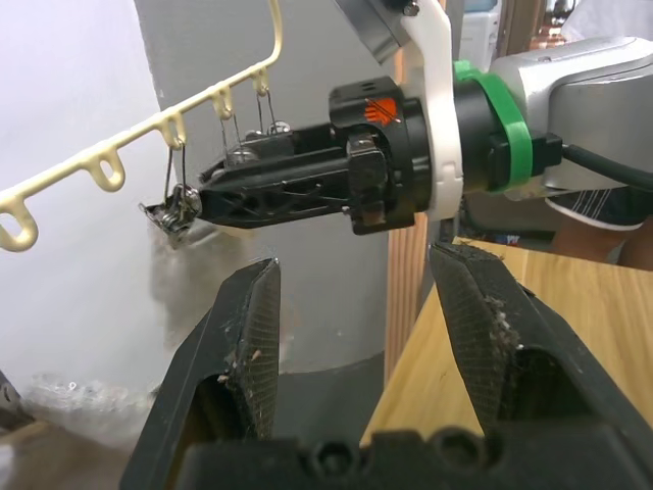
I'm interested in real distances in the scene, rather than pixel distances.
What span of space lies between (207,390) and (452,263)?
0.057 meters

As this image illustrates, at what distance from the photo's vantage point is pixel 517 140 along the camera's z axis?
14.6 centimetres

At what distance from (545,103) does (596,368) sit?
0.406 feet

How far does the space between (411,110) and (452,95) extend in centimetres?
1.5

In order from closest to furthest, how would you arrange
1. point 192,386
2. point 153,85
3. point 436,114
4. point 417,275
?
point 192,386 < point 436,114 < point 417,275 < point 153,85

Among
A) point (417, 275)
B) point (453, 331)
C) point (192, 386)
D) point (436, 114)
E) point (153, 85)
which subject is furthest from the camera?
point (153, 85)

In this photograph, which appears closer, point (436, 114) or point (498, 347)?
point (498, 347)

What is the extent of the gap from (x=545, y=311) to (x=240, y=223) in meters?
0.113

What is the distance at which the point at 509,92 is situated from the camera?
15.5 cm

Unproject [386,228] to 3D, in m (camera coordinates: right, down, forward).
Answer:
(0.024, -0.006, 0.163)

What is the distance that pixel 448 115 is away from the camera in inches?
5.76

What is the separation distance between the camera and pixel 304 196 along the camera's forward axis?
0.149 m

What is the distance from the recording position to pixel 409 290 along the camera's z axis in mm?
492

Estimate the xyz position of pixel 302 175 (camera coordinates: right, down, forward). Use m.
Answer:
(-0.009, -0.024, 0.146)

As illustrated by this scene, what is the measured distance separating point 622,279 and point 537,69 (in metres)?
0.455

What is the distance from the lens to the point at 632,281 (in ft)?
1.604

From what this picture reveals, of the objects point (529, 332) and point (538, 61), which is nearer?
point (529, 332)

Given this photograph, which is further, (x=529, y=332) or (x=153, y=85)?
(x=153, y=85)

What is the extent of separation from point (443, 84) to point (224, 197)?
90 millimetres

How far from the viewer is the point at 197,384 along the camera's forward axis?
0.063m

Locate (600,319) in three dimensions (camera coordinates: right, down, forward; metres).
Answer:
(0.295, 0.082, 0.430)

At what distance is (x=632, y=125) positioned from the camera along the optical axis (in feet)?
0.494

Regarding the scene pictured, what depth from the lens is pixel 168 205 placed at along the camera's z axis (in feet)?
0.501
